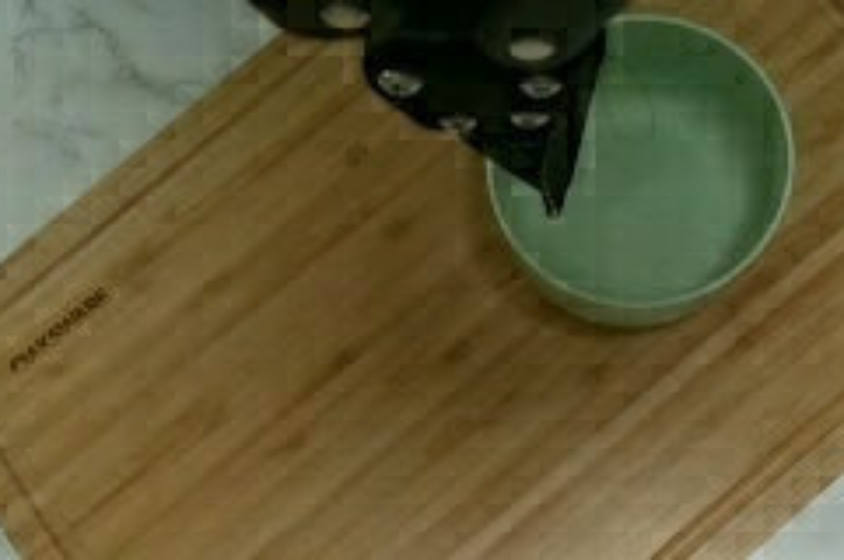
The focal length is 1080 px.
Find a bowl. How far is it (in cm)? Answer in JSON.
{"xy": [649, 173], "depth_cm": 44.8}
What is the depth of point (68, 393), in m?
0.447
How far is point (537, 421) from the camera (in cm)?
43.9
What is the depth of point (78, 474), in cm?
44.2
